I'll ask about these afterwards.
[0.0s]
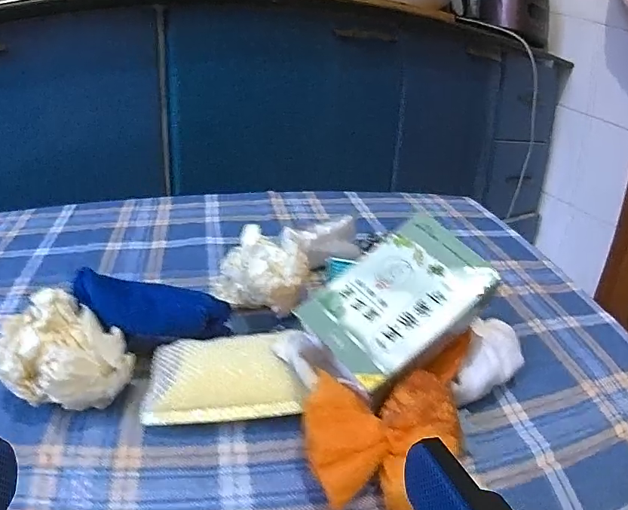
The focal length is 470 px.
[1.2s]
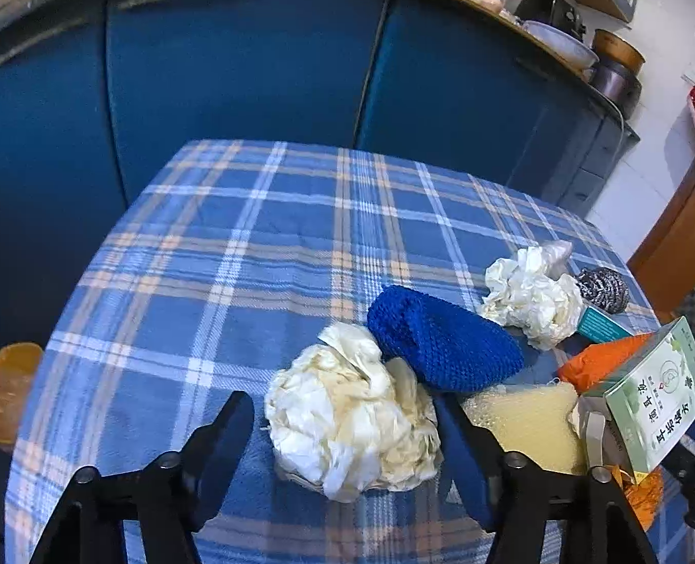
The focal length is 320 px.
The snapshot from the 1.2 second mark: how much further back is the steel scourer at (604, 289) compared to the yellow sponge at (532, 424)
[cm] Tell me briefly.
Estimated 8.0 cm.
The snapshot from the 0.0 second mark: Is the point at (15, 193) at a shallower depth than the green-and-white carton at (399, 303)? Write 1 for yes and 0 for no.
0
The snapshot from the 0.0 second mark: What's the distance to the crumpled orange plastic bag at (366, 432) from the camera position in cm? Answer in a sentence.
It's roughly 17.7 cm from the lens.
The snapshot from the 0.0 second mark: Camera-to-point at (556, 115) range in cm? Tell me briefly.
131.9 cm from the camera.
